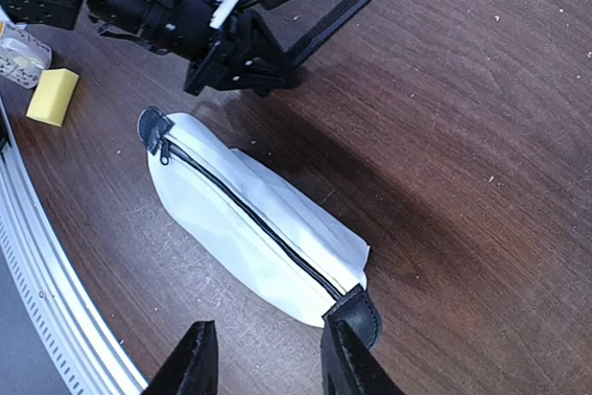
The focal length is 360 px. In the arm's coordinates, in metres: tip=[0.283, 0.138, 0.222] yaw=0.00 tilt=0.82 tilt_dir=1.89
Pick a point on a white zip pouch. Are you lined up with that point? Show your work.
White zip pouch: at (282, 246)
Going straight down, the gripper lands at: (327, 304)
Gap right in the image: about -0.025 m
Gap up in the image: about 0.036 m
Image right, in the arm's axes = (cos(yaw), sin(yaw)) = (cos(0.00), sin(0.00)) = (1.000, 0.000)
Image up, in the arm's axes = (-sin(yaw), cos(yaw)) = (0.000, 1.000)
Move = gap right * image right + gap up * image up = -0.025 * (1.000, 0.000) + 0.036 * (0.000, 1.000) = (-0.025, 0.036) m
Goal = tip + move = (0.283, 0.138) + (-0.025, 0.036) = (0.258, 0.174) m
Length of the move = sqrt((-0.025)^2 + 0.036^2) = 0.044 m
Lined up (within 0.02 m)? 0.044 >= 0.02, so no
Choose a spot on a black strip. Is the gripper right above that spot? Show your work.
Black strip: at (175, 149)
Going straight down, the gripper lands at: (327, 304)
Gap right in the image: about -0.107 m
Gap up in the image: about 0.109 m
Image right, in the arm's axes = (cos(yaw), sin(yaw)) = (cos(0.00), sin(0.00)) = (1.000, 0.000)
Image up, in the arm's axes = (-sin(yaw), cos(yaw)) = (0.000, 1.000)
Move = gap right * image right + gap up * image up = -0.107 * (1.000, 0.000) + 0.109 * (0.000, 1.000) = (-0.107, 0.109) m
Goal = tip + move = (0.283, 0.138) + (-0.107, 0.109) = (0.176, 0.247) m
Length of the move = sqrt((-0.107)^2 + 0.109^2) = 0.153 m
Lined up (within 0.02 m)? 0.153 >= 0.02, so no
